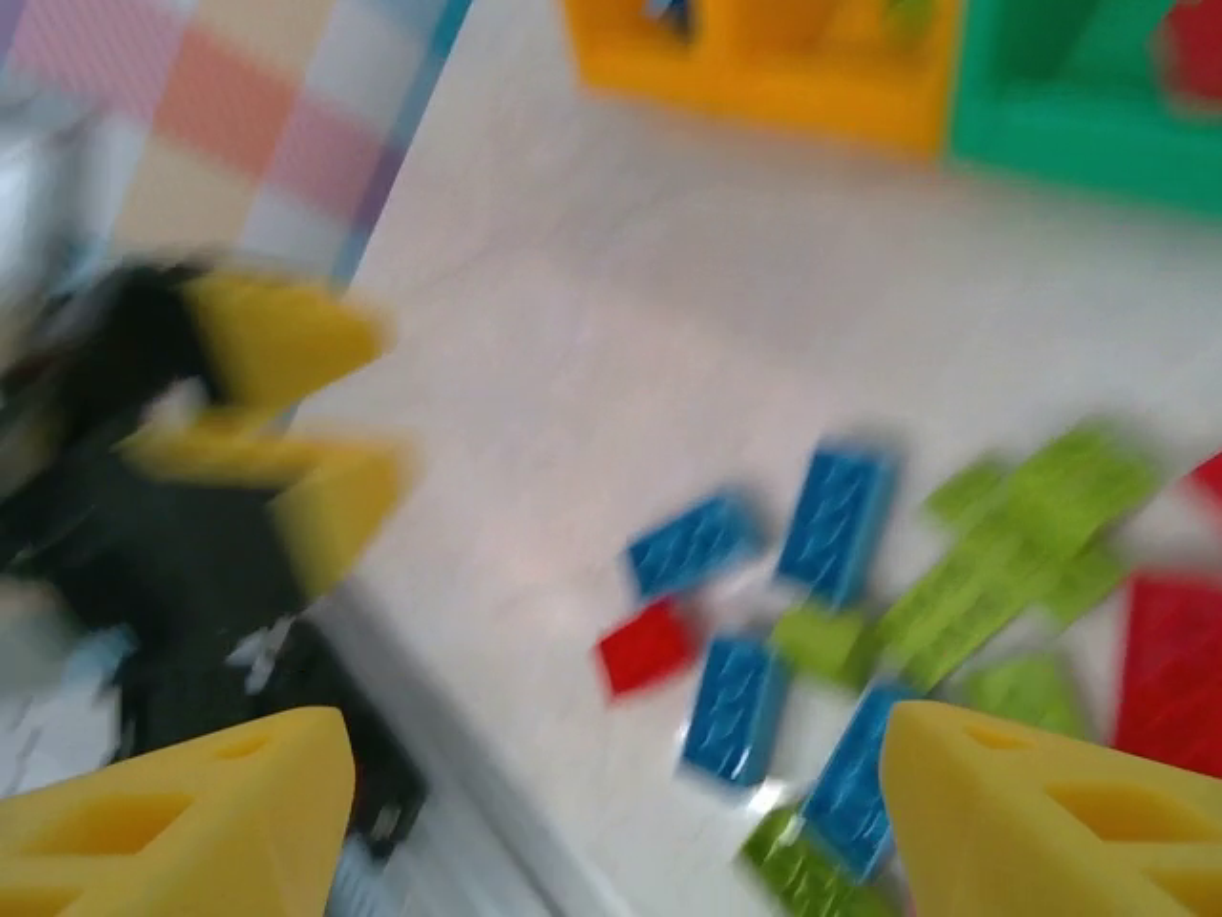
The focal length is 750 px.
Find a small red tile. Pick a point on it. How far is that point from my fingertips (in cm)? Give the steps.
Where the fingertips would meet: at (614, 744), depth ≈ 9.3 cm
Small red tile: at (652, 648), depth ≈ 35.1 cm
Forward = object depth - fingertip depth = 35.1 - 9.3 = 25.8 cm
Right of the fingertips ≈ 2.2 cm
Down from the fingertips ≈ 5.2 cm
Straight-line distance = sqrt(forward^2 + right^2 + down^2) = sqrt(25.8^2 + 2.2^2 + 5.2^2) = 26.4 cm
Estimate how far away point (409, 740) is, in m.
0.484
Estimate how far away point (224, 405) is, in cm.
26.7
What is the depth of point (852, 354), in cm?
33.8
